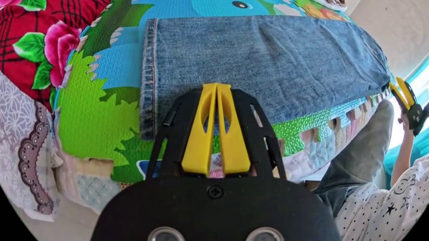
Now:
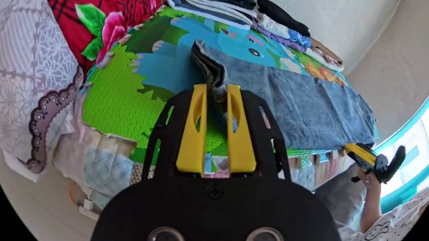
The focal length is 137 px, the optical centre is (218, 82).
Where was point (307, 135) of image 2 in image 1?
[322, 94]
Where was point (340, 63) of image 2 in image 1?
[342, 2]
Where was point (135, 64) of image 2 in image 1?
[94, 68]
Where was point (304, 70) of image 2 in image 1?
[305, 14]
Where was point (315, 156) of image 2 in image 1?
[334, 120]
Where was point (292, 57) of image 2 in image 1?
[288, 2]
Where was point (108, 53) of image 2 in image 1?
[66, 68]
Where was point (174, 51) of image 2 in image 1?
[136, 35]
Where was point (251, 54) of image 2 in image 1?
[236, 7]
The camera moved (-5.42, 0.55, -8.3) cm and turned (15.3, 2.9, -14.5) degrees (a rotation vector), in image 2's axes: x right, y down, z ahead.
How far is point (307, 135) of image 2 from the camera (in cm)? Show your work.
Match in image 1: (322, 94)
Lens distortion: too large to triangulate
Depth by eye ≈ 33.0 cm
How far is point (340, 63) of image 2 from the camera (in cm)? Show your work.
Match in image 1: (342, 2)
Lens distortion: too large to triangulate
Depth by eye ≈ 94.8 cm
